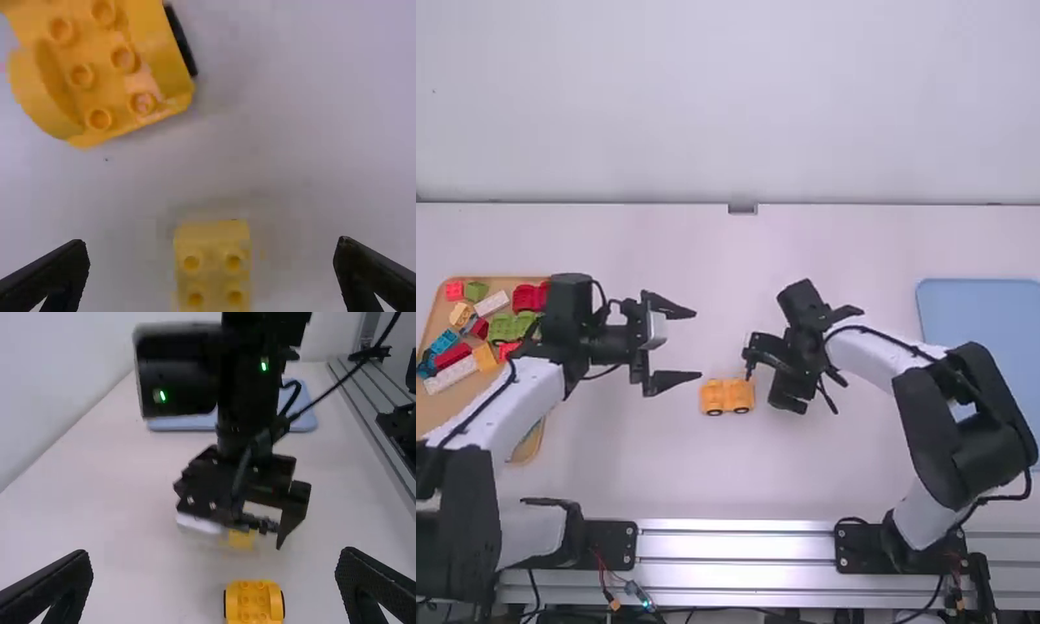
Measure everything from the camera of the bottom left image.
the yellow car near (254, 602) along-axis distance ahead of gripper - 9.8 cm
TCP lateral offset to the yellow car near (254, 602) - 4.0 cm to the right
